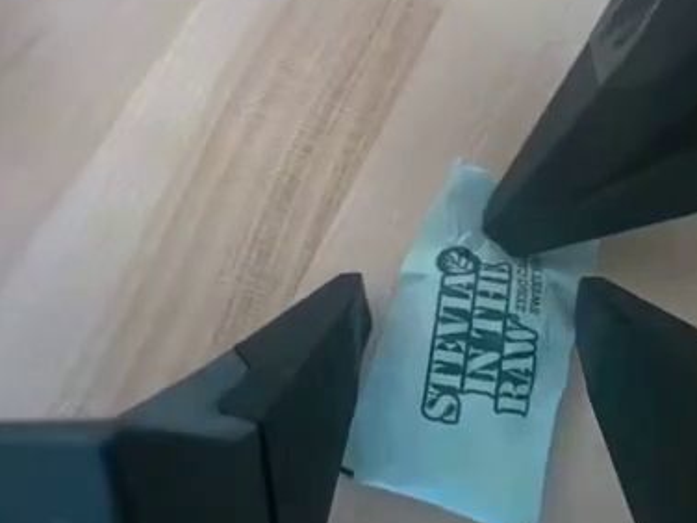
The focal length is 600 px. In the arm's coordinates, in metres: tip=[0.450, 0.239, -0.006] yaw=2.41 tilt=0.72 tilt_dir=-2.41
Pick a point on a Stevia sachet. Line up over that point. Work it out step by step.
Stevia sachet: pixel (473, 369)
Going straight down, the gripper lands at: (472, 314)
Gap right in the picture ≈ 0.000 m
Gap up in the picture ≈ -0.011 m
Picture right, in the arm's axes = (cos(yaw), sin(yaw)) = (cos(2.41), sin(2.41)) = (-0.744, 0.668)
Picture up, in the arm's axes = (-sin(yaw), cos(yaw)) = (-0.668, -0.744)
Move = gap right × picture right + gap up × picture up = 0.000 × (-0.744, 0.668) + (-0.011) × (-0.668, -0.744) = (0.007, 0.008) m
Goal = tip + move = (0.450, 0.239) + (0.007, 0.008) = (0.457, 0.247) m
Length of the move = √(0.007² + 0.008²) = 0.011 m
Lined up before the move (within 0.02 m)? 0.011 < 0.02, so yes
